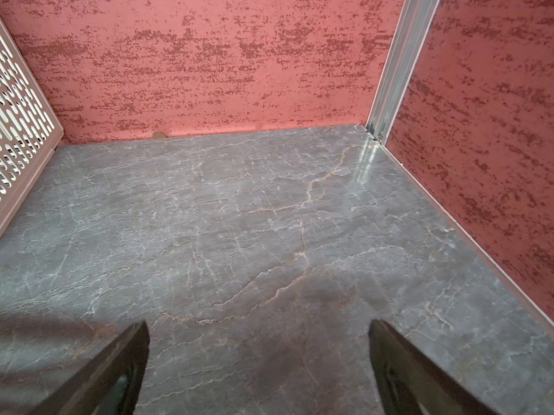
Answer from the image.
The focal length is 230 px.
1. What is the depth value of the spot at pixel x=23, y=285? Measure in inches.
Close to 7.6 in.
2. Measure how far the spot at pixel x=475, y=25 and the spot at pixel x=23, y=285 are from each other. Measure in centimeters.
approx 55.9 cm
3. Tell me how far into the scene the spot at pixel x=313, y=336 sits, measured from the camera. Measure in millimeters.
188 mm or so.
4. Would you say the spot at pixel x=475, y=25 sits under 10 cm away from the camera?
no
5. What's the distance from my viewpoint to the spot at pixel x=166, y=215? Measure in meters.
That's 0.263 m.
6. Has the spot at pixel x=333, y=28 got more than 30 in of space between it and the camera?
no
